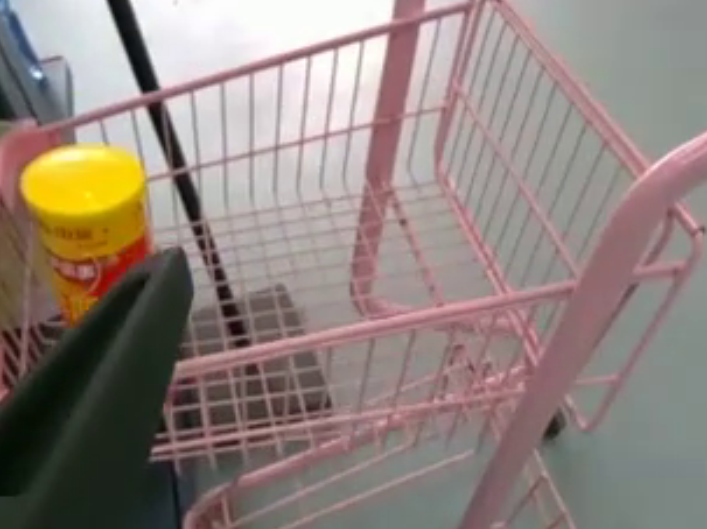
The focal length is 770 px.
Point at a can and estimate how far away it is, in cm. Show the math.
Position in the image: (80, 227)
Edge pixels: (40, 245), (146, 208)
Size in the image = sqrt((146 - 40)^2 + (245 - 208)^2) = 112 px
Actual size: about 6.3 cm
Depth = focal length * actual size / size in the image = 770 * 6.3 / 112 = 43.3 cm
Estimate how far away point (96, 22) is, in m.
2.166
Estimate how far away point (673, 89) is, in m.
1.993
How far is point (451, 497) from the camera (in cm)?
117.9
